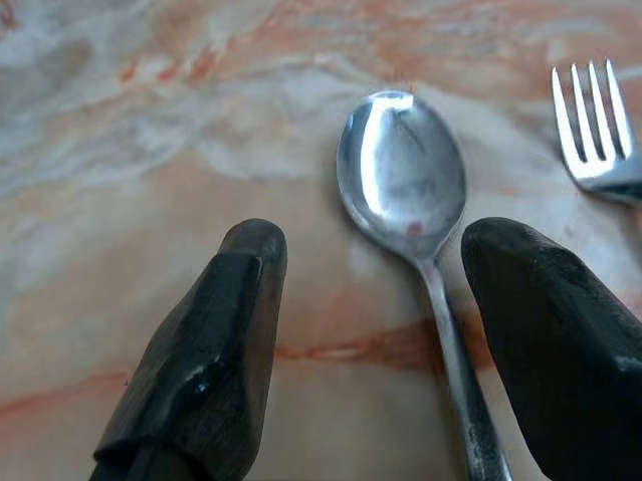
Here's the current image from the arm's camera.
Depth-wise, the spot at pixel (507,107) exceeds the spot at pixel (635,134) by 20 mm.
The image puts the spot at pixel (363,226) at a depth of 124 mm.
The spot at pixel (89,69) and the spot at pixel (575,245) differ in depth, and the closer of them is the spot at pixel (575,245).
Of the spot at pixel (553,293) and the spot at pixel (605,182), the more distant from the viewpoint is the spot at pixel (605,182).
